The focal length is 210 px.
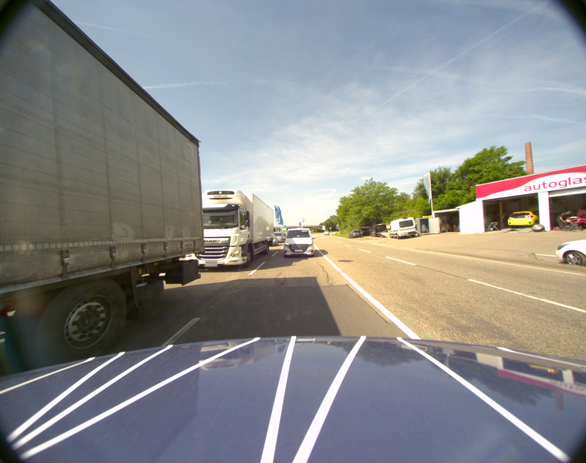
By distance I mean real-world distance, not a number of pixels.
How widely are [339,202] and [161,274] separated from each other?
65.9 metres

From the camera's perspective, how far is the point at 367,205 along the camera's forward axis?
4438 cm

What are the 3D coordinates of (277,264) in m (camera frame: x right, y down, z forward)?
(-0.92, 1.64, 11.09)

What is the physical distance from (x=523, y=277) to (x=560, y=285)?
1140 mm

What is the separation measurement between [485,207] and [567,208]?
6.49 meters

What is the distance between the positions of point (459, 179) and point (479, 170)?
4.47 m

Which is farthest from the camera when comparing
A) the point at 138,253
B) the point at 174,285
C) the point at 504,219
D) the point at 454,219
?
the point at 454,219

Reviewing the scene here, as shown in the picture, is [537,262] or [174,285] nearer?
[174,285]

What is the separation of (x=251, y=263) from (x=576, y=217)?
2656 cm

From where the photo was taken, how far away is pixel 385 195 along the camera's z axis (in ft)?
145

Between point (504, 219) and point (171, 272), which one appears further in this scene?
point (504, 219)

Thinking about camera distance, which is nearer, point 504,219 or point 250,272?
point 250,272

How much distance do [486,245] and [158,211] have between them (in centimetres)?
2010

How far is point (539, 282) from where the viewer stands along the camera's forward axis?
6.39 meters

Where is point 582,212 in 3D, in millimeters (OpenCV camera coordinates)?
(28372, -2132, 20287)

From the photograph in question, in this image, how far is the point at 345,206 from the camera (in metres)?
62.8

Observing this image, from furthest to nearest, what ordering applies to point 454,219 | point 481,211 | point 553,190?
point 454,219
point 481,211
point 553,190

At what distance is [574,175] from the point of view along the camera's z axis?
50.3ft

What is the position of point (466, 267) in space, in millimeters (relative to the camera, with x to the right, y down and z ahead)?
(7728, 1520, 9230)

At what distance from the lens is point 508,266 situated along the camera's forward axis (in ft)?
29.2

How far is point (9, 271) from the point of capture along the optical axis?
1.77 meters

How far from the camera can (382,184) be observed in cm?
4379

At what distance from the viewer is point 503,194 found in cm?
1901
